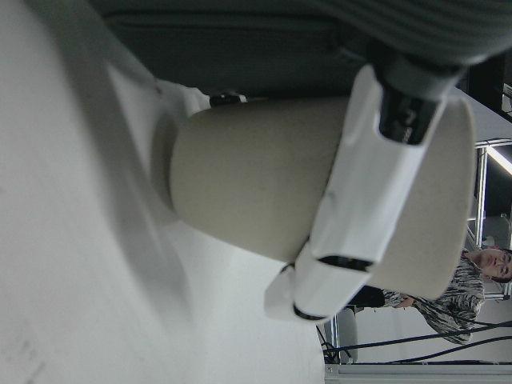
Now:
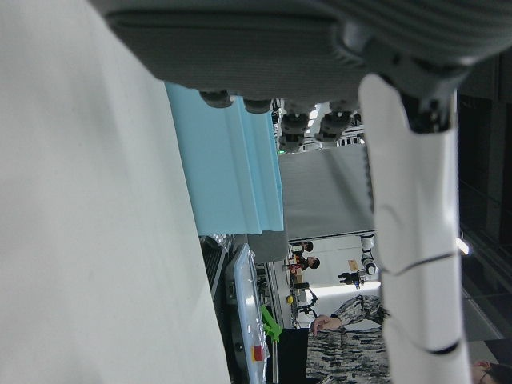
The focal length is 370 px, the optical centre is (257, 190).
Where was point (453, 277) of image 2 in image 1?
moved
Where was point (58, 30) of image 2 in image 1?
out of view
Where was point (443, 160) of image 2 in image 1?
moved
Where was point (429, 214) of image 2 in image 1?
moved
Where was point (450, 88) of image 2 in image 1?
on the gripper
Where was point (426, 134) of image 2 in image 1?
on the gripper
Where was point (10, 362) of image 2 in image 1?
out of view
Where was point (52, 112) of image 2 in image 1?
out of view
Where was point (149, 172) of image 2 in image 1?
out of view
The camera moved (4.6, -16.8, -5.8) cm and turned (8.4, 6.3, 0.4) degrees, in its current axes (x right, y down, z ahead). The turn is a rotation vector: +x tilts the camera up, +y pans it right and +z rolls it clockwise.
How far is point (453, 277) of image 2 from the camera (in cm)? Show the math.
Same point in image 1: it moved, so can't triangulate
Depth by eye ~ 10.2 cm
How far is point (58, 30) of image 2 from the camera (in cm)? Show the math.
Same point in image 1: out of view, so can't triangulate
Depth by eye ~ 25.4 cm
